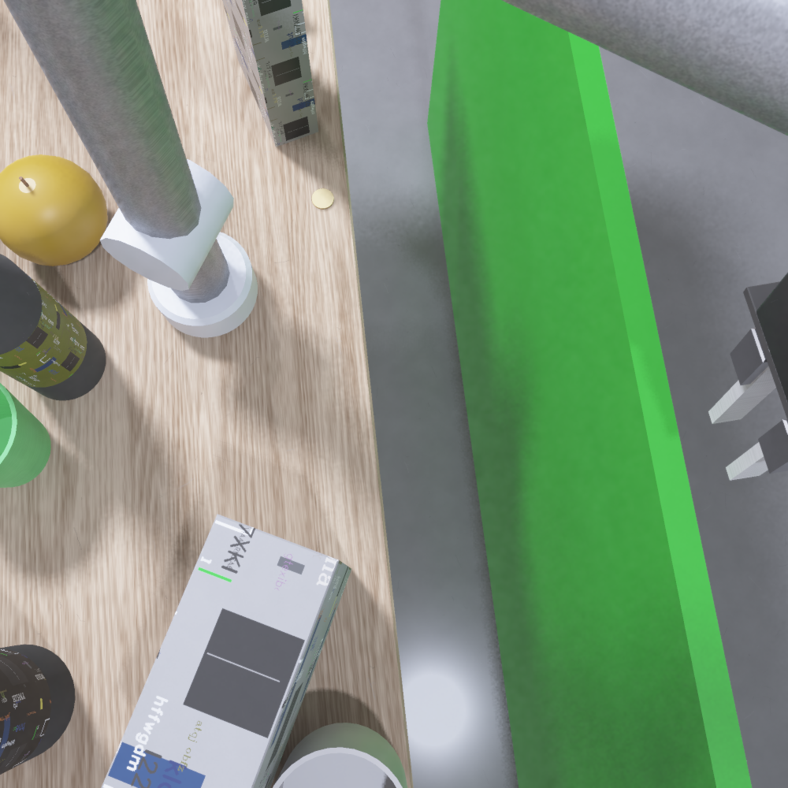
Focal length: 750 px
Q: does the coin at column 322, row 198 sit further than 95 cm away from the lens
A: no
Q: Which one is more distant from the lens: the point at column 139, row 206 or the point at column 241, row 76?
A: the point at column 241, row 76
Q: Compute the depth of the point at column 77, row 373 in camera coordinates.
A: approximately 54.2 cm
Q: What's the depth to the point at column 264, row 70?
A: approximately 53.8 cm
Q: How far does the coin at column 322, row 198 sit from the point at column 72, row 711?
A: approximately 42.3 cm
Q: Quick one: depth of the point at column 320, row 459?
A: approximately 56.6 cm
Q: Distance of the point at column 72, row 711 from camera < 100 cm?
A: yes
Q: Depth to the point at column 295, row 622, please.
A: approximately 35.0 cm
